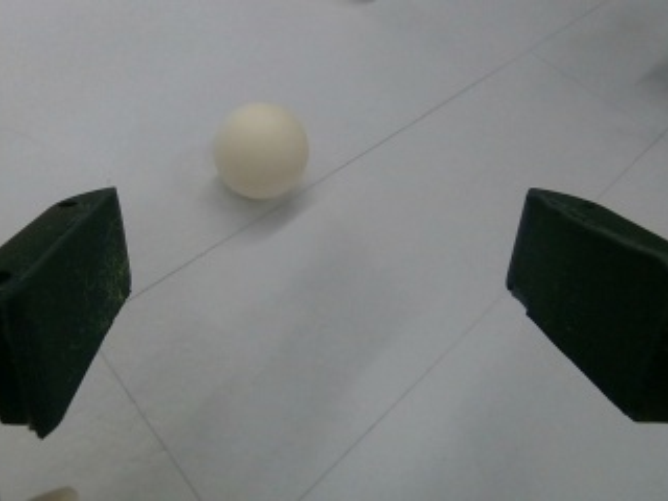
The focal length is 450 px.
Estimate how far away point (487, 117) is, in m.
0.251
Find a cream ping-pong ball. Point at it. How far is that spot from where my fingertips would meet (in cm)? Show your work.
Where the fingertips would meet: at (309, 230), depth ≈ 10.8 cm
Cream ping-pong ball: at (261, 142), depth ≈ 17.7 cm
Ahead = object depth − fingertip depth = 17.7 − 10.8 = 6.9 cm
Right of the fingertips ≈ -1.6 cm
Down from the fingertips ≈ -3.7 cm
Straight-line distance = √(ahead² + right² + down²) = √(6.9² + (-1.6)² + (-3.7)²) = 8.0 cm
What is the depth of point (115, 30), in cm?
25.6
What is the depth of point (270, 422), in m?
0.153
